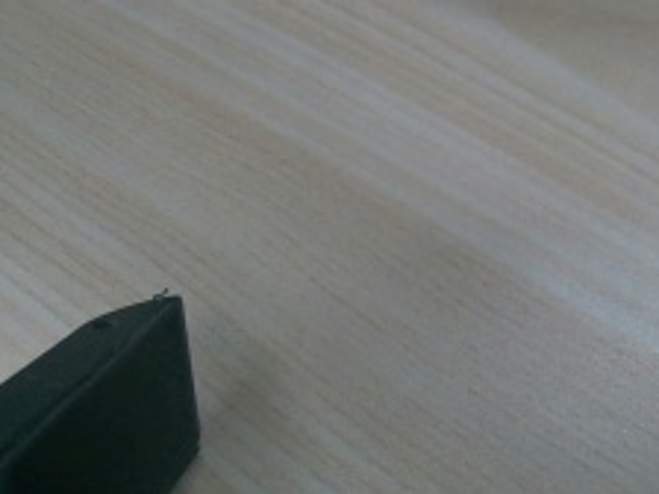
Question: Is point (157, 48) less than 40 cm away from where the picture was taken? (Y/N)
Answer: Y.

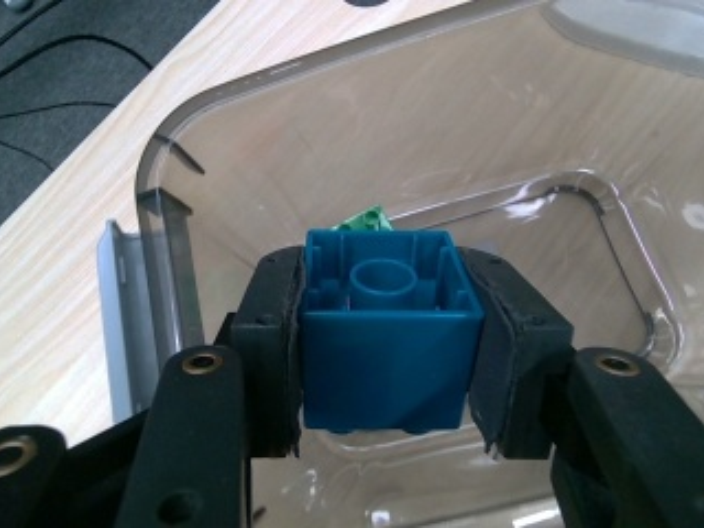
Question: Is point (588, 152) less than 20 cm away from where the picture was taken? (Y/N)
Answer: N.

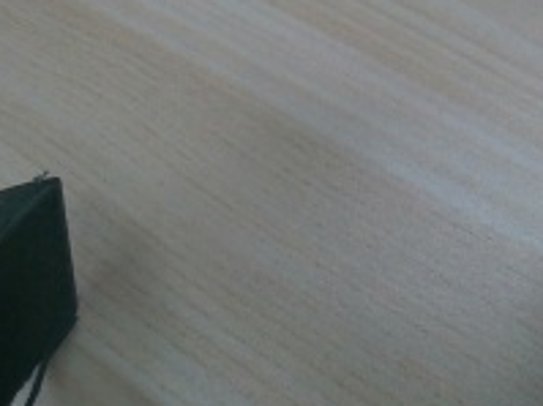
Question: Is point (339, 388) less than 20 cm away from where the picture was taken? (Y/N)
Answer: Y.

